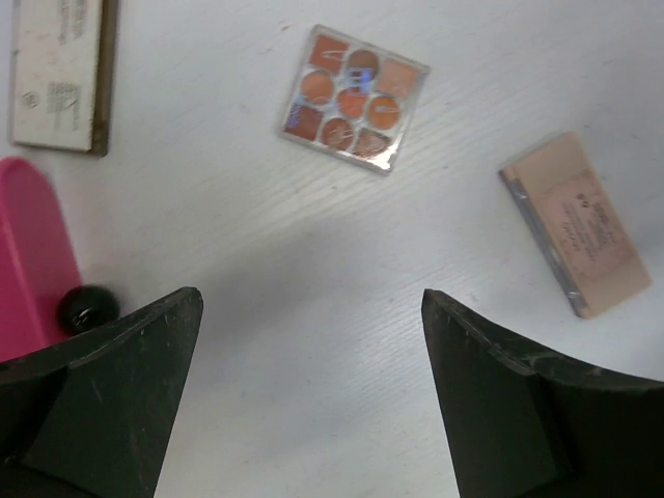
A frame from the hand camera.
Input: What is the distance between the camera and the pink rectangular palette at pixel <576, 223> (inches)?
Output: The pink rectangular palette at pixel <576, 223> sits about 9 in away.
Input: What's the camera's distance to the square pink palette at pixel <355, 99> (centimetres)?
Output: Roughly 24 cm.
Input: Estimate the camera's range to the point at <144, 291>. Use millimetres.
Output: That's 248 mm.
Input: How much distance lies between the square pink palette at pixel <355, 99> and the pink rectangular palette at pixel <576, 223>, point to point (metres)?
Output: That's roughly 0.15 m.
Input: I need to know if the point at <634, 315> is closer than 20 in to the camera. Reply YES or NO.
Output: YES
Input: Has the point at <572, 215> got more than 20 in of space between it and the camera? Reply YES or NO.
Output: NO
